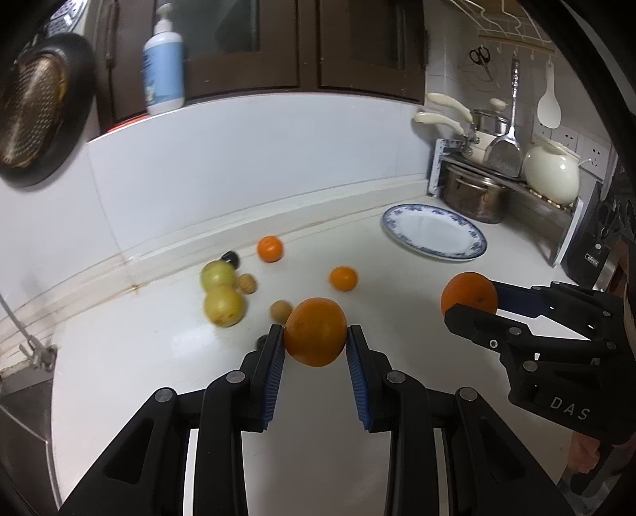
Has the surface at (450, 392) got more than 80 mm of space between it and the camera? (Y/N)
Y
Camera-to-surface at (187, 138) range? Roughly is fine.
approximately 267 mm
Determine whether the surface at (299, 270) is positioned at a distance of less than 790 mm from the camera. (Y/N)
Y
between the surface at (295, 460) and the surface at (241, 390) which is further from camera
the surface at (295, 460)
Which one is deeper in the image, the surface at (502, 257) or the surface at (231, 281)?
the surface at (502, 257)
